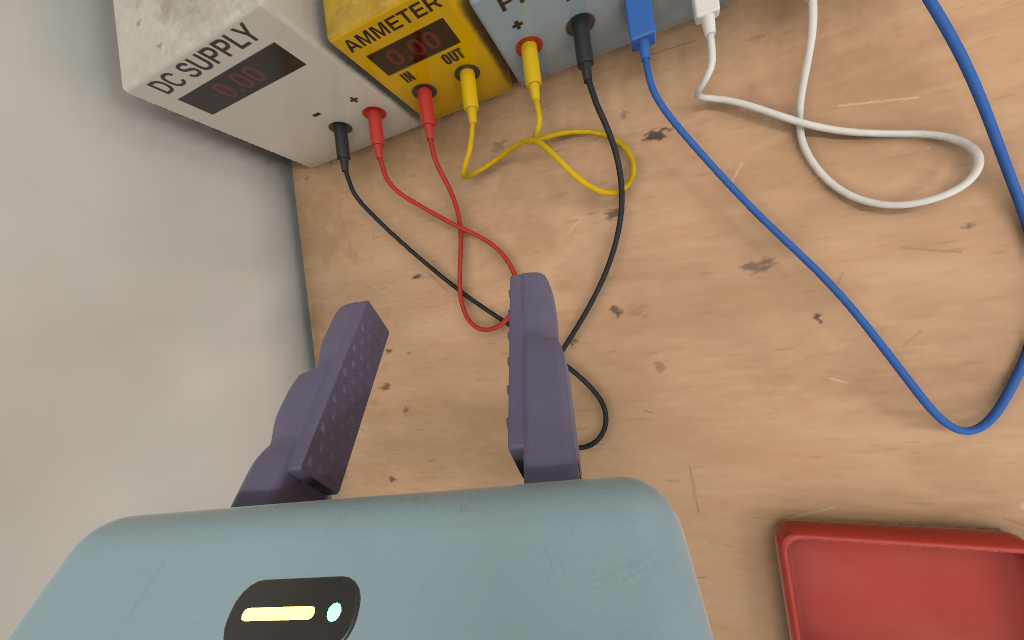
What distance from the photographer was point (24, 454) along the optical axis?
0.679ft

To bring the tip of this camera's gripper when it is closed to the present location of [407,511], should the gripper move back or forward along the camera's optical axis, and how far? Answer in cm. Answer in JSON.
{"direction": "back", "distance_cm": 6.2}

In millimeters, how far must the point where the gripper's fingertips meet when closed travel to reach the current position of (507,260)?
175

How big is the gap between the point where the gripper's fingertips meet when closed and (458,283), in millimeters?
191

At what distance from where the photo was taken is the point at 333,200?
359 millimetres

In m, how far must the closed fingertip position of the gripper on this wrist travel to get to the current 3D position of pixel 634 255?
0.168

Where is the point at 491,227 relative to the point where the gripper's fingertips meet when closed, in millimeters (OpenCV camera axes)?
(-17, -66, 180)

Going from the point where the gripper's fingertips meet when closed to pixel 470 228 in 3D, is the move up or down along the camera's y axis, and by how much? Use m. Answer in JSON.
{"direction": "up", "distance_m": 0.066}

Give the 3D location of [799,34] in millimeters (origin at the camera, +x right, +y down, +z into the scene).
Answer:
(170, -169, 223)

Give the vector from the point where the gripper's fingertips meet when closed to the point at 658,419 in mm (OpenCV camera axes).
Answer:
(99, 76, 138)

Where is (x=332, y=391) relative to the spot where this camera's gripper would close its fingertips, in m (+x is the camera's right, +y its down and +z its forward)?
(-0.046, 0.026, -0.022)

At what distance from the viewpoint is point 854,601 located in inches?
8.51

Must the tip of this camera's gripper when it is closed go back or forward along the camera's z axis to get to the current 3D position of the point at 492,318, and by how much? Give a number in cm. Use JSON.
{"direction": "forward", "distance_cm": 18.2}

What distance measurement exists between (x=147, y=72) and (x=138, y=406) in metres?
0.212

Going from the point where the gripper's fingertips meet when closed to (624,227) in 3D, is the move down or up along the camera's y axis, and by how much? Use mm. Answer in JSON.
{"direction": "up", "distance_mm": 56}

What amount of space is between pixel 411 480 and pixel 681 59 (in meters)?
0.380

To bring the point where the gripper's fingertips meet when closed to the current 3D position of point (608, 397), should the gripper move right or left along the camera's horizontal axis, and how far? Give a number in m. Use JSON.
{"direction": "right", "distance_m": 0.068}

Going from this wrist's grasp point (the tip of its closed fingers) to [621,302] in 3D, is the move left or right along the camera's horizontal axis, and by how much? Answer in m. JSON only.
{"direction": "right", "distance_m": 0.076}

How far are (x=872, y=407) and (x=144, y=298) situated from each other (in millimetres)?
470

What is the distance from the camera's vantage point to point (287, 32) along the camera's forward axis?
0.693 feet
